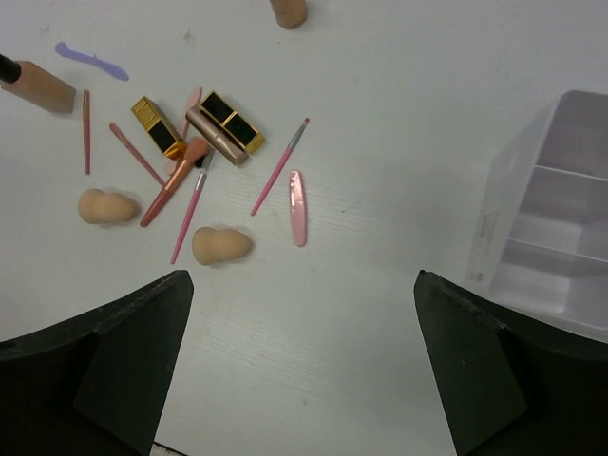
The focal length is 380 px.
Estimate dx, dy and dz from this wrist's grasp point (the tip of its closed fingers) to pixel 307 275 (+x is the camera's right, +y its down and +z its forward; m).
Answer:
(0.007, 0.029, 0.234)

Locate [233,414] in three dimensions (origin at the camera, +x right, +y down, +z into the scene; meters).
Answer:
(-0.069, 0.193, 0.382)

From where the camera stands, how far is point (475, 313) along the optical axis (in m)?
0.10

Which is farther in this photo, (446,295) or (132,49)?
(132,49)

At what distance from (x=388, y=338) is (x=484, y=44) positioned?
31.3cm

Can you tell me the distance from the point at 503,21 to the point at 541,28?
3.7cm

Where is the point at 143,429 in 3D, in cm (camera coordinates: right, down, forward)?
(-4.5, 5.9, 10.7)

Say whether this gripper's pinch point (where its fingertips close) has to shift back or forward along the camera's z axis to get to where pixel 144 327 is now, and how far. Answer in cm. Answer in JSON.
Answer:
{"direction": "back", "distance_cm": 4.1}

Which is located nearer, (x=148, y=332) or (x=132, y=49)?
(x=148, y=332)

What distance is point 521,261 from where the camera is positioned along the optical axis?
1.136ft

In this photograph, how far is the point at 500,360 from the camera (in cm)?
8.3

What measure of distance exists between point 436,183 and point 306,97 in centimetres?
16.4

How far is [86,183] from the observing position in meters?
0.43

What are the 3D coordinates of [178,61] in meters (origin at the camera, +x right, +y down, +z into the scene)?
(-0.141, -0.191, 0.429)

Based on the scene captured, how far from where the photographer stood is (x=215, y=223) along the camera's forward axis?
1.324ft

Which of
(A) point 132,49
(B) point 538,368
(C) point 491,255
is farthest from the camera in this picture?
(A) point 132,49

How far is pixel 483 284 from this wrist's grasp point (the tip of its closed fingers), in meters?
0.21

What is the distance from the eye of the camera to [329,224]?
0.38 metres

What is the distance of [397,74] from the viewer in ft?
1.27

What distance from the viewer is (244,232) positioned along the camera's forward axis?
15.66 inches

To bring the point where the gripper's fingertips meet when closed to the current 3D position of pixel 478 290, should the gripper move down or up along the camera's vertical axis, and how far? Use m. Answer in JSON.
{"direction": "down", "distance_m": 0.032}

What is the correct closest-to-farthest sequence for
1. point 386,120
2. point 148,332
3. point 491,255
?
point 148,332
point 491,255
point 386,120

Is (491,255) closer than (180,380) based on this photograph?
Yes

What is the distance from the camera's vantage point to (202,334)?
1.294 ft

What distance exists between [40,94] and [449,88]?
0.44 m

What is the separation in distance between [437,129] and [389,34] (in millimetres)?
116

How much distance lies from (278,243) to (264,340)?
0.330ft
